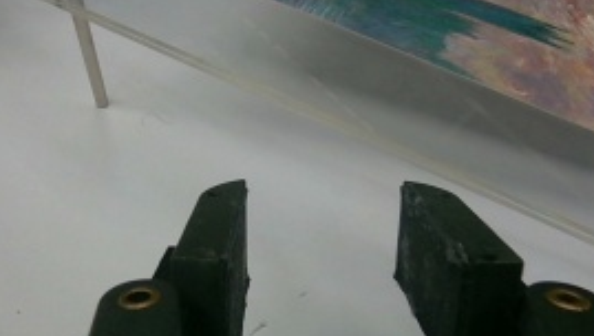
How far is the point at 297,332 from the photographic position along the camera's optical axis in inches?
6.09

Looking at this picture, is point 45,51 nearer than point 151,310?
No

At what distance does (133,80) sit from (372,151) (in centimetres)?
13.0

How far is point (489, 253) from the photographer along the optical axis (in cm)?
7.4

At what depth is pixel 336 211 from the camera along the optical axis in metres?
0.190

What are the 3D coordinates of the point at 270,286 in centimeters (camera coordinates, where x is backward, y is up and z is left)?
(-16.7, -4.1, 0.9)

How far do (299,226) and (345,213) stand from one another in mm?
19

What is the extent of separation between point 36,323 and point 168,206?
2.47 inches

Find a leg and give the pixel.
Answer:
(85, 34)

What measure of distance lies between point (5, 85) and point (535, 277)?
26.5cm

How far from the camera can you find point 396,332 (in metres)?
0.155

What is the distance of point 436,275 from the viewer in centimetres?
8.2

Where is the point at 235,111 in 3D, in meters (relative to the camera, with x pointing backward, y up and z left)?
(-0.232, 0.027, 0.030)

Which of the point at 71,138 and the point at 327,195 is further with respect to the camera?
the point at 71,138

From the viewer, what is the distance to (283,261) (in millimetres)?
173

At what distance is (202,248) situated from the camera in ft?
0.245

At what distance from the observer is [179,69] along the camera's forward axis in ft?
0.841

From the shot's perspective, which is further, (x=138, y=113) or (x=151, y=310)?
(x=138, y=113)
